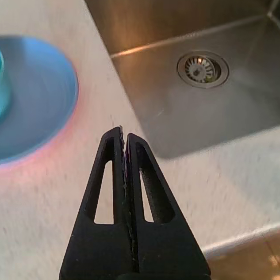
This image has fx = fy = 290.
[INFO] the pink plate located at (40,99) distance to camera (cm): 35.5
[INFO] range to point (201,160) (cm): 33.4
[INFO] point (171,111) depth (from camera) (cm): 62.3
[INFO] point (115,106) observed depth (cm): 36.6
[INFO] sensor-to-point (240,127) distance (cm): 61.6
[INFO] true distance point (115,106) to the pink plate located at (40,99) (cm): 9.7
